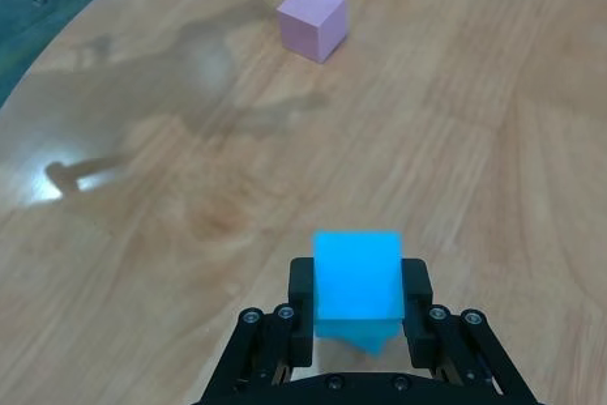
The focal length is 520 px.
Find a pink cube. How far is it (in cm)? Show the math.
Location: (313, 13)
Edges: (281, 6), (345, 36)
Apparent span = sqrt((345 - 281)**2 + (36 - 6)**2) = 71 px
Physical span ~ 4.4 cm
Distance from the camera = focal length * physical span / apparent span = 520 * 4.4 / 71 = 32.2 cm
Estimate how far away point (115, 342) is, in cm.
22.7
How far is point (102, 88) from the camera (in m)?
0.313
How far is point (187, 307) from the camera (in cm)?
23.5
